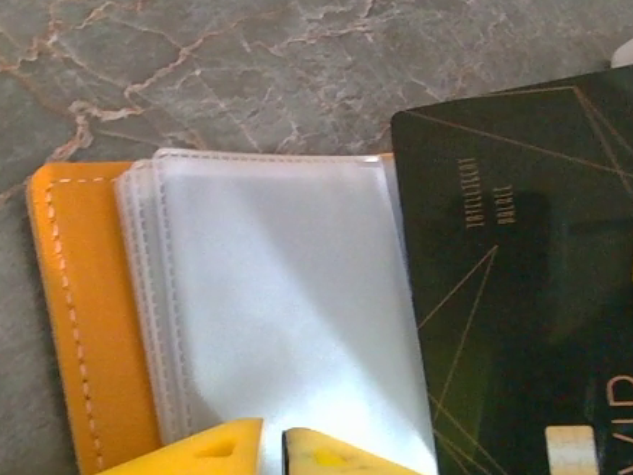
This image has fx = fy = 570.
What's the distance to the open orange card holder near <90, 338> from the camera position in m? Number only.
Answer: 0.089
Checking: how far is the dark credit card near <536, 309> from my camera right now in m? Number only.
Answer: 0.117
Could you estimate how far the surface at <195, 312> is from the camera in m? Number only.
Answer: 0.096
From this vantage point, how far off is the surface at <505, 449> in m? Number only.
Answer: 0.117
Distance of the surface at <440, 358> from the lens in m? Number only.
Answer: 0.121
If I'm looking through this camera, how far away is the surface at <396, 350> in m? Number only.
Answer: 0.119
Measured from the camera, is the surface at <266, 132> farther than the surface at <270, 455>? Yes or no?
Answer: Yes
